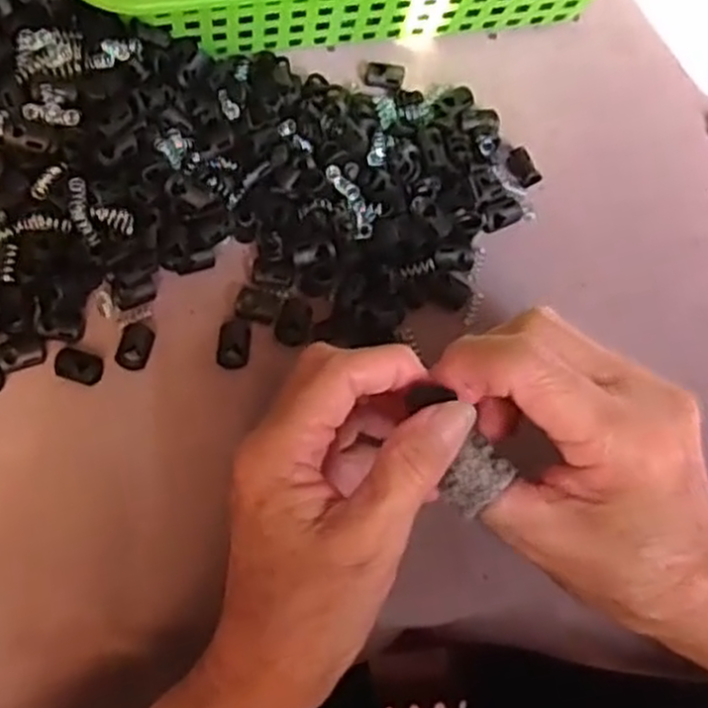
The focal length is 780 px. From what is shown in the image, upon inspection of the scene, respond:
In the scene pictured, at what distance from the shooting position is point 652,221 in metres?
0.403

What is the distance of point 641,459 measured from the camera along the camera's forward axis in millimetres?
254

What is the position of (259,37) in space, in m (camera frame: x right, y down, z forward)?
(-0.048, -0.161, 0.377)

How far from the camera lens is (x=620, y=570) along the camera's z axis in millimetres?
273

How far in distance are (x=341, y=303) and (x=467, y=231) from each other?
0.071 metres

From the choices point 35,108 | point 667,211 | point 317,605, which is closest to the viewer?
point 317,605

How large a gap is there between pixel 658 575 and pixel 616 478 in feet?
0.130

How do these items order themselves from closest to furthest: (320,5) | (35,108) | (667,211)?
(35,108) < (320,5) < (667,211)

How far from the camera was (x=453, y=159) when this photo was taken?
38.2cm

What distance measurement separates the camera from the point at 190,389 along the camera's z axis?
0.345 m

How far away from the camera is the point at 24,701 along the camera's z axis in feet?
1.042

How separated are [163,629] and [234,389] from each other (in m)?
0.103

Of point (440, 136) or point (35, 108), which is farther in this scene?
point (440, 136)

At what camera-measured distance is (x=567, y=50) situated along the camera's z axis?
430mm

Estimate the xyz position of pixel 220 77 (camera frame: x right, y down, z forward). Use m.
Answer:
(-0.067, -0.137, 0.368)

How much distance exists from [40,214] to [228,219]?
0.084m

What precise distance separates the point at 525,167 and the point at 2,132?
0.246m

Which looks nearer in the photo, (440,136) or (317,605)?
(317,605)

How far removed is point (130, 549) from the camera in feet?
1.063

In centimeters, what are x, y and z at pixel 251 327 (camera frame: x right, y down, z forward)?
(-4.8, -1.4, 35.4)

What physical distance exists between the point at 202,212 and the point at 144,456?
0.112 metres

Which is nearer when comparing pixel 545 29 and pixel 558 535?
pixel 558 535

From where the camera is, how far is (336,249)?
0.353 metres
